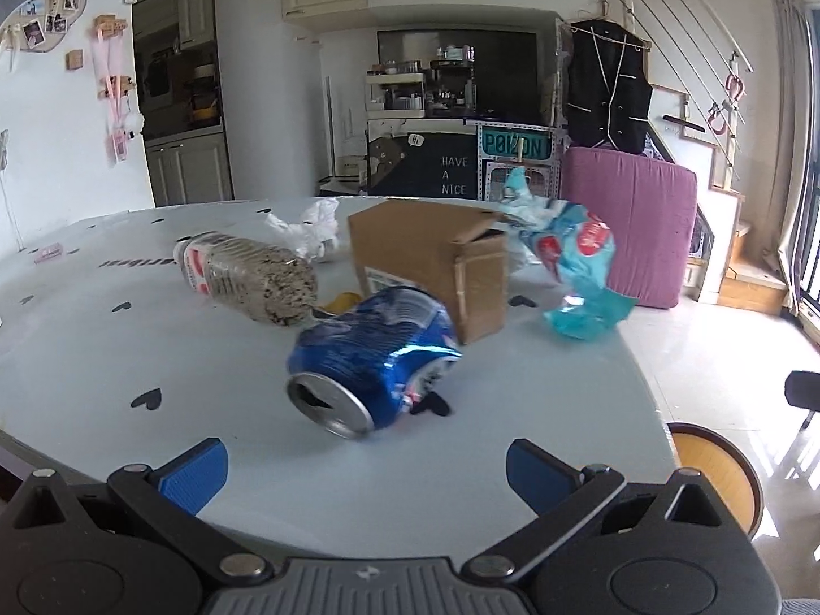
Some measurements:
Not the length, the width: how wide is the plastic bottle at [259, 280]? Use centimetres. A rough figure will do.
6
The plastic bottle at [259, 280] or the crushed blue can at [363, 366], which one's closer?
crushed blue can
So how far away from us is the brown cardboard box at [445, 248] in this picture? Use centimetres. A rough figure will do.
29
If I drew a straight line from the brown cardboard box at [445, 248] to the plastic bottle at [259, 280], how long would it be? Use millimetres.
146
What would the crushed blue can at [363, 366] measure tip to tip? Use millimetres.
107
